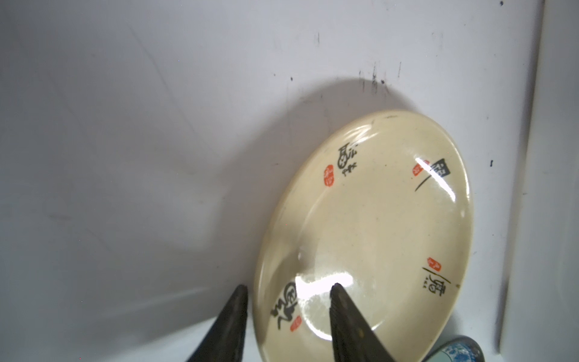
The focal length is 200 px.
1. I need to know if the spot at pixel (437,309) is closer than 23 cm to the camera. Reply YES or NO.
YES.
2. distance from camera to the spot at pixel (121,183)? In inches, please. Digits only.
2.8
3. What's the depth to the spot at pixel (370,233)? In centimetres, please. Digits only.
11.5
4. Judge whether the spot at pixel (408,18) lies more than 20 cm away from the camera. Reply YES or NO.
NO.
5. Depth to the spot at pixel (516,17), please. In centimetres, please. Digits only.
15.6
